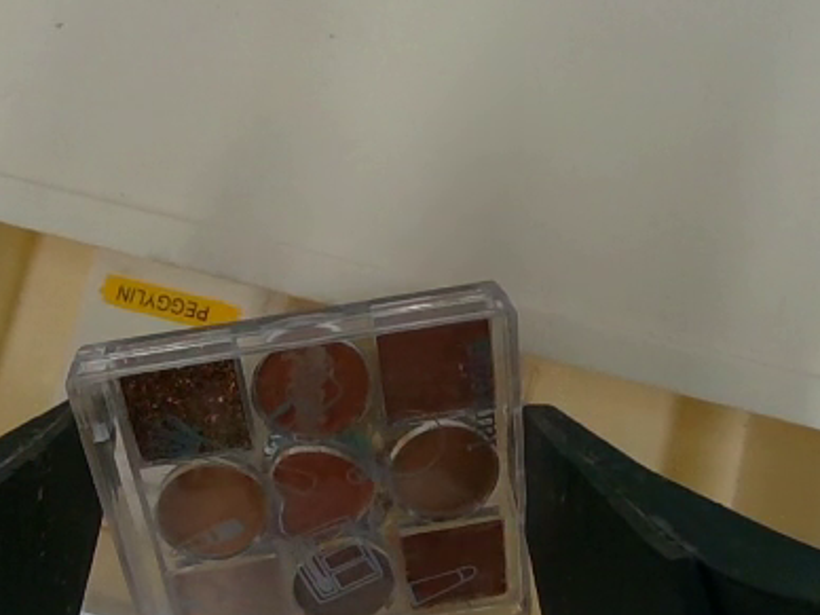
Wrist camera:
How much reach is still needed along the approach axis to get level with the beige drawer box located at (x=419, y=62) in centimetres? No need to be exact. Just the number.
7
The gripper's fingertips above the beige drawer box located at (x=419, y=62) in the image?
no
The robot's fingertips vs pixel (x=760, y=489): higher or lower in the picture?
higher
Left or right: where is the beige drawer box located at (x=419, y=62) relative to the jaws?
right
